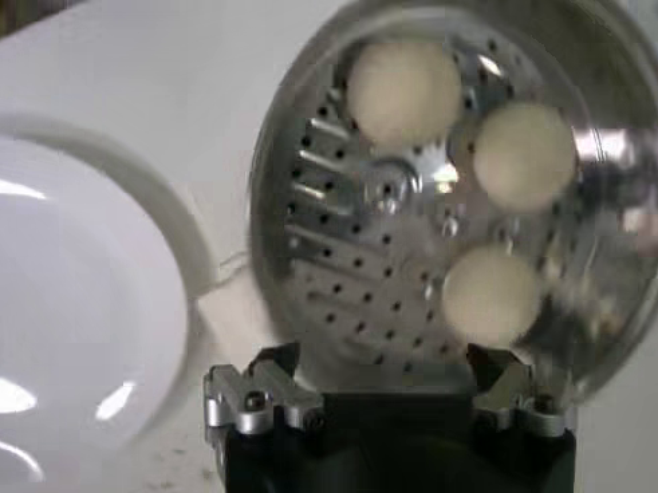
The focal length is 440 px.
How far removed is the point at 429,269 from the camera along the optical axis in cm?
33.7

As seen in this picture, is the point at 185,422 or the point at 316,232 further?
the point at 185,422

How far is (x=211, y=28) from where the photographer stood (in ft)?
1.38

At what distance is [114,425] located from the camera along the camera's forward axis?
46.3cm

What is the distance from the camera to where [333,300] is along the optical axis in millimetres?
334

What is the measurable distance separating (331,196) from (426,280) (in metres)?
0.10

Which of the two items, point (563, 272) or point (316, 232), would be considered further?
point (563, 272)

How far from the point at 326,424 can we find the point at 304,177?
19.7 cm

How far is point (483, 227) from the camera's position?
1.104 feet

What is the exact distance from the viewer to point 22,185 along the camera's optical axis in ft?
1.34

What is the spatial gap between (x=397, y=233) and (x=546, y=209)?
12.6 centimetres

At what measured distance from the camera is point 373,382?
34.5cm

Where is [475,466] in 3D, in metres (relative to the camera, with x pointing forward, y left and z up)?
(0.124, -0.043, -0.064)

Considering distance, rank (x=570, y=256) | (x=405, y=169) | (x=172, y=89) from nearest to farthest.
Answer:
1. (x=405, y=169)
2. (x=570, y=256)
3. (x=172, y=89)

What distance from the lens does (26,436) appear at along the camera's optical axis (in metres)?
0.46

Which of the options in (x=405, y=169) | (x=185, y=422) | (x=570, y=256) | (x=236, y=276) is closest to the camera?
(x=236, y=276)

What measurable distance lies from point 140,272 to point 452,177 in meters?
0.30

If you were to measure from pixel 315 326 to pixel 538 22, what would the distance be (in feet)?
0.89

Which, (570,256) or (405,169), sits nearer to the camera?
(405,169)

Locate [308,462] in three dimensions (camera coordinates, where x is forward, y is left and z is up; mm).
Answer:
(131, 6, -65)

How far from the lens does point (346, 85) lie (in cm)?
30.4

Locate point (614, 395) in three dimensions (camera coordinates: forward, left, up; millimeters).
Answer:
(566, -391, -205)

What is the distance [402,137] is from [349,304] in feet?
0.43
